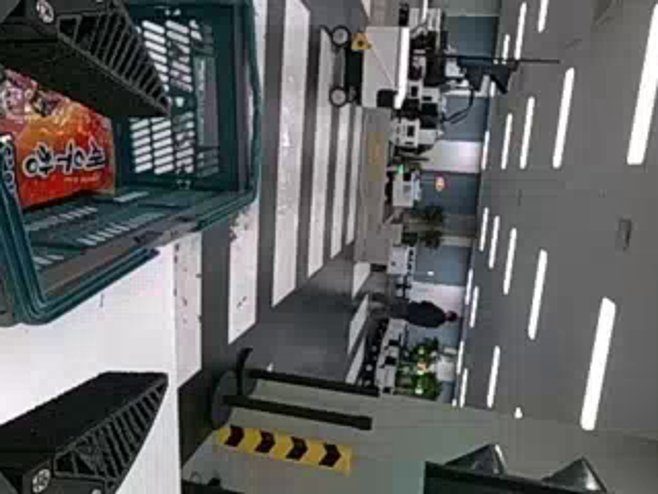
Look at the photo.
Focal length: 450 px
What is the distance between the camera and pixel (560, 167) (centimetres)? 572.8
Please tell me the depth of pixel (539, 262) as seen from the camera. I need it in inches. 245.6
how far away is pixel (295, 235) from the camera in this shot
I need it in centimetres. 372.7
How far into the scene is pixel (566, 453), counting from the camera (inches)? 101.8
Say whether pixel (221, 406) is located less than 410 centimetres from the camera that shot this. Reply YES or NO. YES.
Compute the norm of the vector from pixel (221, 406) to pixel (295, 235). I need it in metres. 1.589
